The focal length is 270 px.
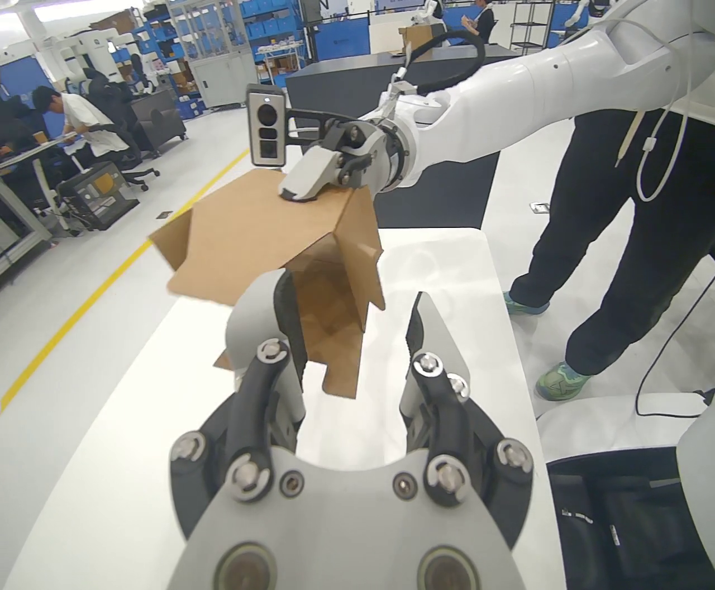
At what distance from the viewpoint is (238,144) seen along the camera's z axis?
329.3cm

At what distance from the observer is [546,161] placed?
210.1 centimetres

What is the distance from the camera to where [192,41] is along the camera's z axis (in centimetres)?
402.0

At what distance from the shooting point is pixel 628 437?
21.29 inches

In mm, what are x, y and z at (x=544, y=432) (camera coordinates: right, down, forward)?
(469, 321, 612)

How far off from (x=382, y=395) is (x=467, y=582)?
0.32m

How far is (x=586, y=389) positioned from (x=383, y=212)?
3.420ft

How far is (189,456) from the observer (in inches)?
2.64

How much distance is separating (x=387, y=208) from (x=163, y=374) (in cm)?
100.9

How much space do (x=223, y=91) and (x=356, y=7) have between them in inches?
114.26

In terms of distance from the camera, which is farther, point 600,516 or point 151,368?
point 600,516

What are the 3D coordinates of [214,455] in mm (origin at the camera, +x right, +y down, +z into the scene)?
(-36, 42, 70)

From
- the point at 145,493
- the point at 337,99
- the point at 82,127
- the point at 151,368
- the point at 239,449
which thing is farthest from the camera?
the point at 82,127

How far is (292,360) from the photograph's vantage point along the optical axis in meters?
0.09

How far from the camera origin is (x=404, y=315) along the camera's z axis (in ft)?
1.40

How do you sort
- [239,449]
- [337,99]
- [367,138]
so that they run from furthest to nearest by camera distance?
1. [337,99]
2. [367,138]
3. [239,449]

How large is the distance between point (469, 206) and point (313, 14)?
6032mm

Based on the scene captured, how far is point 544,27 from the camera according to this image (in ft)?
13.17

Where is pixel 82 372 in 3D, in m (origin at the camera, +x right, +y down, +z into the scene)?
(-1.310, 0.367, 1.235)

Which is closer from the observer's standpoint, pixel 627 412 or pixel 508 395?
pixel 508 395

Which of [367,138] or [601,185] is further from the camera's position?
[601,185]

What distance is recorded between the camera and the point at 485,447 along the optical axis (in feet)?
0.24

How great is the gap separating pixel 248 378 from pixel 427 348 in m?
0.06
